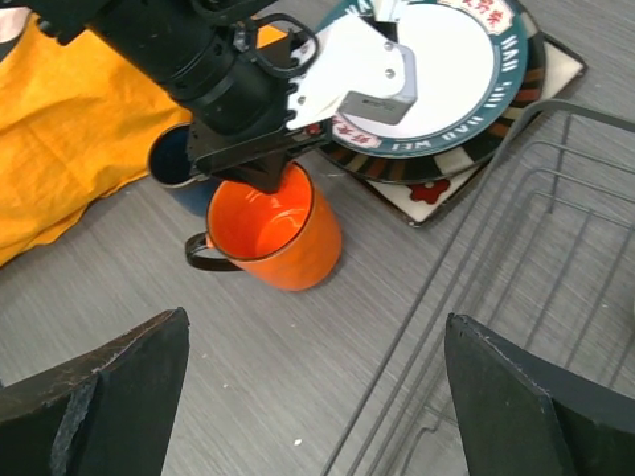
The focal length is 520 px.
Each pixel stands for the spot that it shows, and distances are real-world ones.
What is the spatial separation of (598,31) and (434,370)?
1.128 ft

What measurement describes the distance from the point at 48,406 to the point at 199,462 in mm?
384

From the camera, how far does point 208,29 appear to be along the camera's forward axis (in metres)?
0.275

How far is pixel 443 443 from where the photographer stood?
1.240 ft

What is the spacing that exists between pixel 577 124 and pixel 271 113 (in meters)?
0.284

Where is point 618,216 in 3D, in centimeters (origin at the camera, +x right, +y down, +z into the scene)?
(23.9, -1.7, 40.8)

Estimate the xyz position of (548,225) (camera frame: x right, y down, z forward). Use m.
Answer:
(0.188, -0.010, 0.420)

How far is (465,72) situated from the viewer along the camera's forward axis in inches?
18.18

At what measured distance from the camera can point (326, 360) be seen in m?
0.426

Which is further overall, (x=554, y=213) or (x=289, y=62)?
(x=554, y=213)

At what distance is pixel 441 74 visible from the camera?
469mm

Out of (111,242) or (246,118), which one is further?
(111,242)

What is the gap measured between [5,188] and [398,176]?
36.7 cm

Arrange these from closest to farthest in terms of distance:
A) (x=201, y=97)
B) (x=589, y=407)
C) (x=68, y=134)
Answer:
(x=589, y=407), (x=201, y=97), (x=68, y=134)

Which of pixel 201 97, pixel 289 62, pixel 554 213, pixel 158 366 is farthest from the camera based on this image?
pixel 554 213

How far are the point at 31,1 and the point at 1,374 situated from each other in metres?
0.416

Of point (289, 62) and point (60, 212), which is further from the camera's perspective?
point (60, 212)

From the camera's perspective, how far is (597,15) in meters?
0.482

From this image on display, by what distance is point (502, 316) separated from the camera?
15.85 inches

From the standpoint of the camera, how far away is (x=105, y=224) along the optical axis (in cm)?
54.1

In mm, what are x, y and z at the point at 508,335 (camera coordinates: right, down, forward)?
(148, 75, 396)

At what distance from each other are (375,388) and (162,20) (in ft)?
0.977

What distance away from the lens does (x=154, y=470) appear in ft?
0.396
